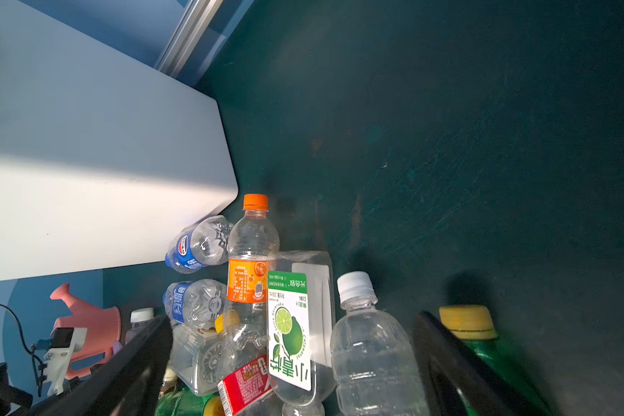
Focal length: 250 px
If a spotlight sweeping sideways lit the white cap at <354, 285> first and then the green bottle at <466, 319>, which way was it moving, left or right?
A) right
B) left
A
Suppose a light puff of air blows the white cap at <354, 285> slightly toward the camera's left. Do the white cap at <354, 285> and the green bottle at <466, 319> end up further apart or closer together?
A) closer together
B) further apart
B
